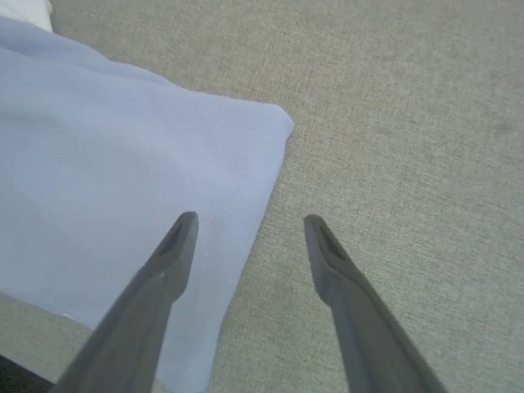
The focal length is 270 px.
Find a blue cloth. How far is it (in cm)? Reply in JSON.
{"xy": [55, 164], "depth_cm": 15.0}
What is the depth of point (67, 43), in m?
0.16
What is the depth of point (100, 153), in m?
0.15
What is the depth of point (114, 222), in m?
0.15
